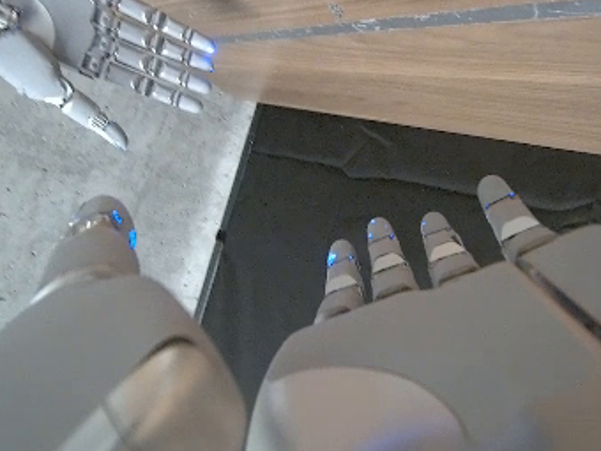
Could you work out the distance between point x=4, y=259 and point x=269, y=321? I need it in mm.
=> 536 mm.
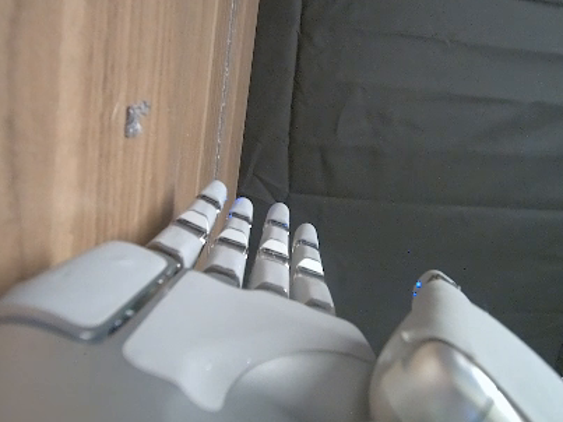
Could you work out the distance between point x=393, y=91 and point x=323, y=108? I need it in mm.
=> 136 mm.
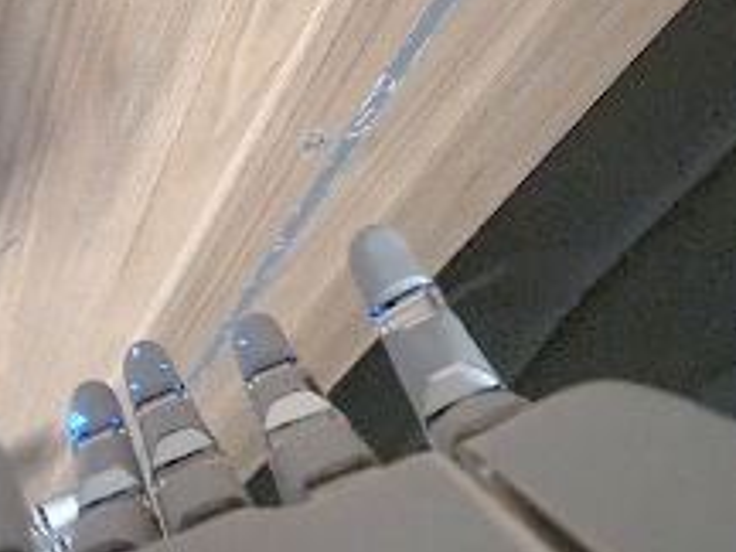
Could you work out the distance between point x=352, y=127 and point x=373, y=366? I need it in mm.
=> 371 mm.
